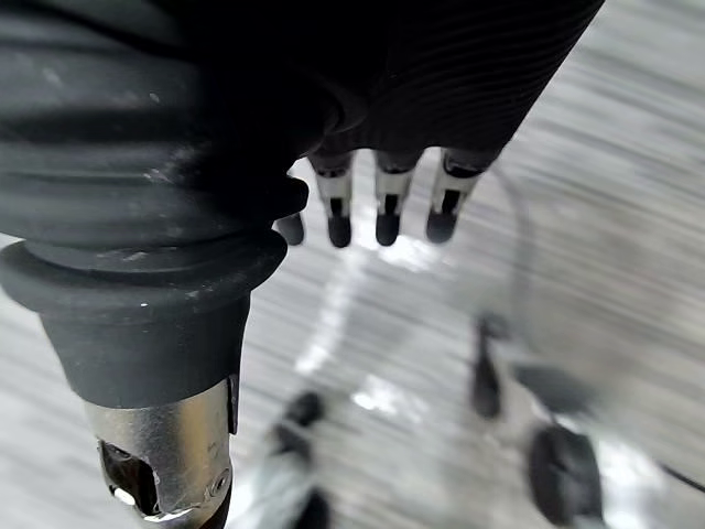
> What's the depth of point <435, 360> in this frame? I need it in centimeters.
Looks like 57.2 cm.
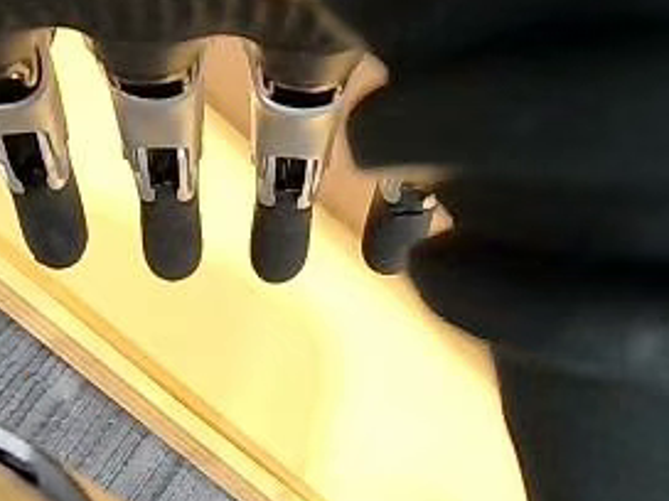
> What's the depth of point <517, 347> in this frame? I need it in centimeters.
Looks like 6.0 cm.
